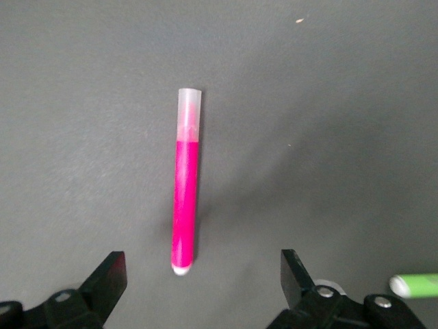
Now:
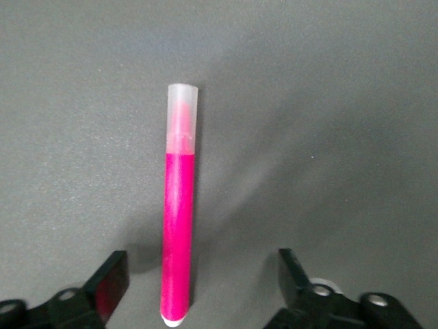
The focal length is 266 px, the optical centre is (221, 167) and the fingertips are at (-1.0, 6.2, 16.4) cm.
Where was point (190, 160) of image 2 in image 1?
[195, 146]
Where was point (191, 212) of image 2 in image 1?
[196, 186]
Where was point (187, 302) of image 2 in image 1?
[193, 255]
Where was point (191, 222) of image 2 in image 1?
[195, 193]
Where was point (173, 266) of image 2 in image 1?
[182, 226]
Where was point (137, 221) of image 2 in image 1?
[154, 193]
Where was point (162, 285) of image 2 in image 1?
[173, 243]
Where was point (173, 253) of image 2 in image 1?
[182, 216]
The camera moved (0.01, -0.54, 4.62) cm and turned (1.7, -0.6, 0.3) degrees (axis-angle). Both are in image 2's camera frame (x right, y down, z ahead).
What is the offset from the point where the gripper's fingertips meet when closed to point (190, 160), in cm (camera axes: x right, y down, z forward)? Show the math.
In image 1: (195, 146)
Lens distortion: small
With the camera's turn undone = (195, 146) rotated by (-1.7, 0.6, -0.3) degrees = (198, 154)
Shift in x = 198 - 190 = 8 px, too small to triangulate
Estimated depth ≈ 14.4 cm
Right of the camera = (x - centre x) * depth / focal length = (190 - 221) * 14.4 / 266 = -1.7 cm
Down from the camera = (y - centre y) * depth / focal length = (160 - 167) * 14.4 / 266 = -0.4 cm
Offset = (right, down, depth) - fingertips = (-1.7, -0.4, 14.4) - (-1.0, 6.2, 16.4) = (-0.7, -6.6, -2.0) cm
Would the fingertips close on that exact spot? no
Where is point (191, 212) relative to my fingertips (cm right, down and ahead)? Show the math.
In image 1: (196, 186)
Lens distortion: small
With the camera's turn undone = (196, 186) rotated by (-1.7, 0.6, -0.3) degrees = (199, 194)
Shift in y = 194 - 212 = -18 px
Pixels from centre = 194 - 167 = 27 px
Depth = (focal length * move down - pixels from centre * move ahead) / shift = (266 * (-0.54) - 27 * 4.62) / (-18) = (-143.64 - 124.74) / (-18) = -268.38 / (-18) = 14.9 cm
Right of the camera = (x - centre x) * depth / focal length = (191 - 221) * 14.9 / 266 = -1.7 cm
Down from the camera = (y - centre y) * depth / focal length = (212 - 167) * 14.9 / 266 = 2.5 cm
Offset = (right, down, depth) - fingertips = (-1.7, 2.5, 14.9) - (-1.0, 6.2, 16.4) = (-0.7, -3.7, -1.5) cm
Would the fingertips close on that exact spot? no
